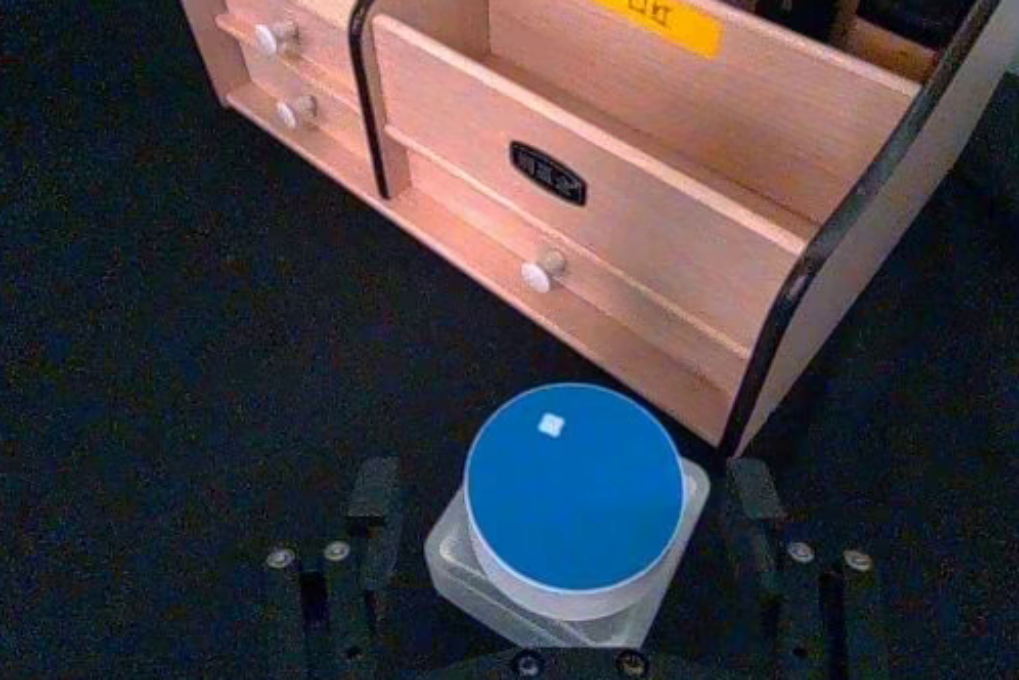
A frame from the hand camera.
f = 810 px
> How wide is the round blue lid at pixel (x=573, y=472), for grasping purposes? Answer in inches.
About 2.0 in
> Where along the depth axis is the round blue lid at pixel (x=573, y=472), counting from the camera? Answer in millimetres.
About 191 mm
